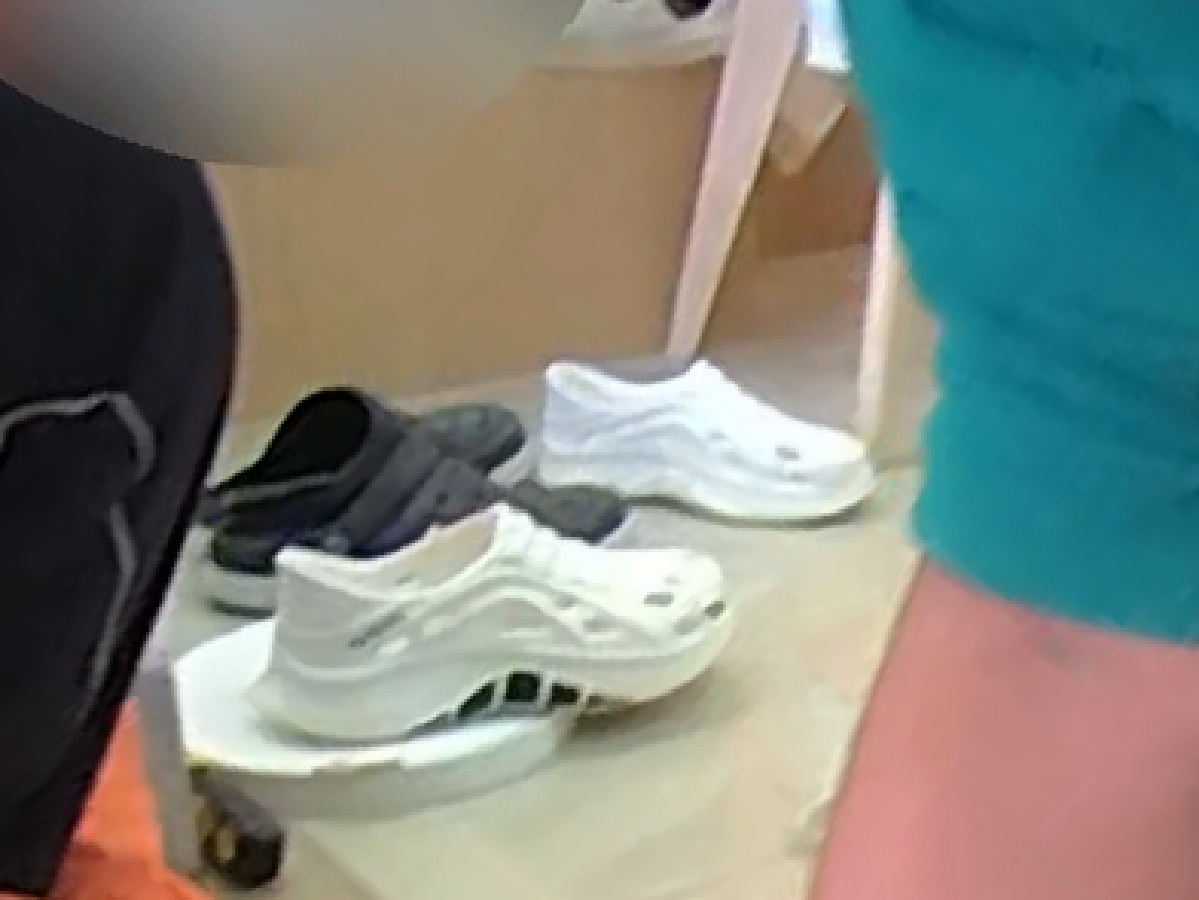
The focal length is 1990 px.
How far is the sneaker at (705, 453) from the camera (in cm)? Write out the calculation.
Edge pixels: (540, 407), (875, 473)
True span across the line of sight ≈ 25.8 cm
Span in the image = √((875 − 540)² + (473 − 407)²) = 341 px
Distance = focal length × true span / span in the image = 1990 × 25.8 / 341 = 150.6 cm
